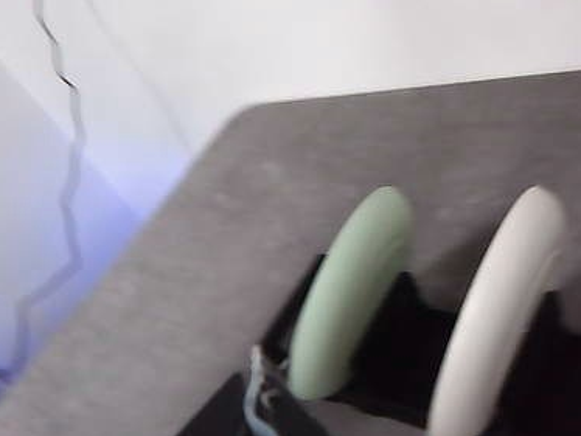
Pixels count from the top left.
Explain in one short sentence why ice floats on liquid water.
Ice floats because it is less dense than liquid water.
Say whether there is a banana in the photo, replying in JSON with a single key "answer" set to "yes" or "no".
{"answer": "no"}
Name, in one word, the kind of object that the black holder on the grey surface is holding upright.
Plates
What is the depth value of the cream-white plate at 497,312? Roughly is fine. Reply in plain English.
In camera coordinates, the cream-white plate at 497,312 has a depth of 443mm.
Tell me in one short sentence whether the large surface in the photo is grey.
Yes, the large surface is grey.
